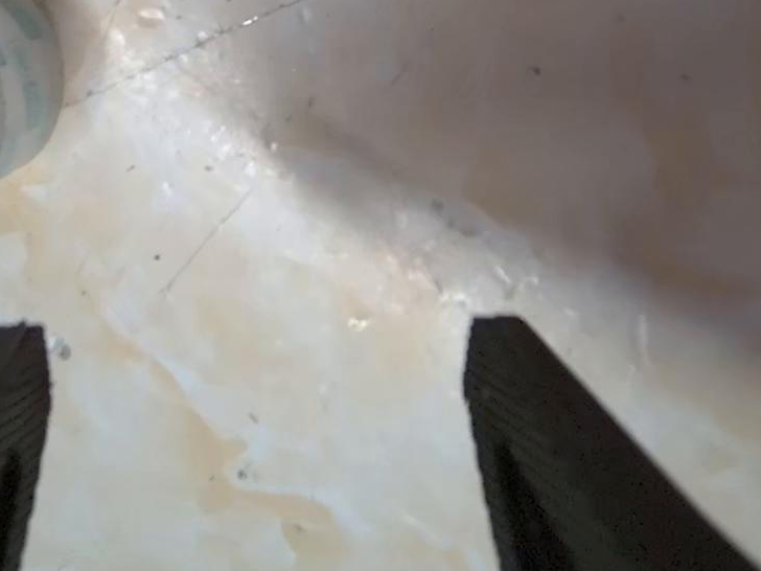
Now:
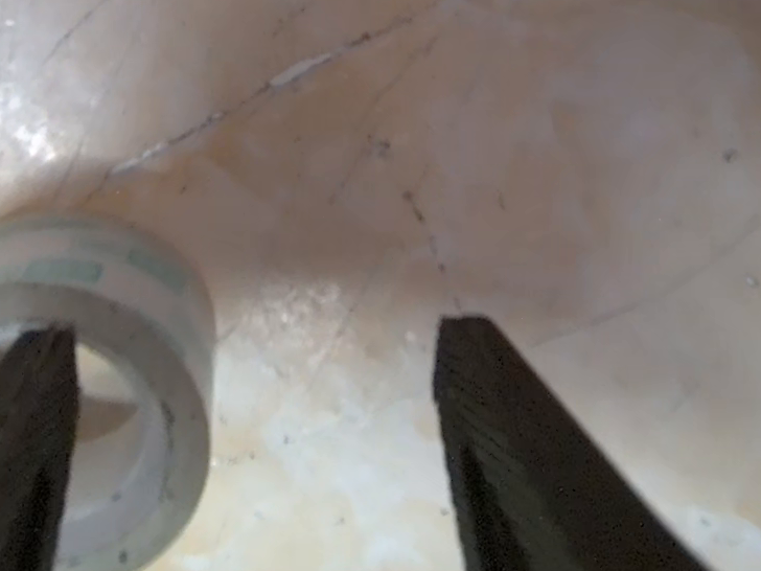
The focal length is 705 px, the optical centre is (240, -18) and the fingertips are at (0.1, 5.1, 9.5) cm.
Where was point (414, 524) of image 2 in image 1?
[186, 177]
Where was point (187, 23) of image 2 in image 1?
out of view
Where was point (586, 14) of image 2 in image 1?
out of view
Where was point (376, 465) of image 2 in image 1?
[154, 120]
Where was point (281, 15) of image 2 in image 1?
out of view
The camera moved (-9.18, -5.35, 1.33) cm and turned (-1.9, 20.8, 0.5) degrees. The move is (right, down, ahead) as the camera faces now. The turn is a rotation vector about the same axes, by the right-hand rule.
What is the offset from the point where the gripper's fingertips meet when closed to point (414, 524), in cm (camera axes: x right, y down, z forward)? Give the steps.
Match in image 1: (186, 177)
Lens distortion: small
Without the rotation = (186, 177) rotated by (1.9, -20.8, -0.5) degrees = (-88, 172)
Parallax in x = -88 - 414 = -502 px
Pixels from centre = -88 - 240 = -328 px
Depth = (focal length * move right - pixels from centre * move ahead) / parallax = (705 * (-9.18) - (-328) * 1.33) / (-502) = (-6471.9 - (-436.24)) / (-502) = -6035.66 / (-502) = 12.0 cm
Right of the camera ~ 3.0 cm
Down from the camera ~ 8.6 cm
Offset = (right, down, depth) - fingertips = (3.0, 8.6, 12.0) - (0.1, 5.1, 9.5) = (2.9, 3.5, 2.5) cm
Between the fingers? no
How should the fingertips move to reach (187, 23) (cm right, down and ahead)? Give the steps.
Match in image 1: out of view, so can't triangulate
Depth ~ 10.5 cm
Right of the camera = (x - centre x) * depth / focal length = (187 - 240) * 10.5 / 705 = -0.8 cm
Down from the camera = (y - centre y) * depth / focal length = (23 - (-18)) * 10.5 / 705 = 0.6 cm
Offset = (right, down, depth) - fingertips = (-0.8, 0.6, 10.5) - (0.1, 5.1, 9.5) = (-0.9, -4.5, 1.0) cm
Between the fingers? no
